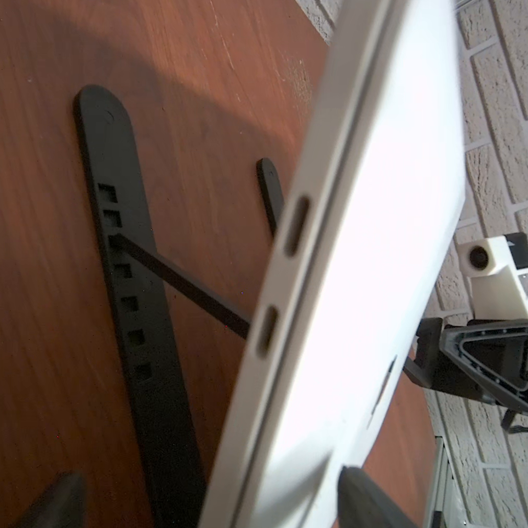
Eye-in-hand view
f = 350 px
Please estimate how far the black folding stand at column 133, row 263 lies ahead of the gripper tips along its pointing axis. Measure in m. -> about 0.082 m
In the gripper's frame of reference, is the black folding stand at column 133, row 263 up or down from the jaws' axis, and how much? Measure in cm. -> up 2.4 cm
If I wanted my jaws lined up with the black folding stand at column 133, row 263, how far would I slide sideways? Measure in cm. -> left 3.6 cm
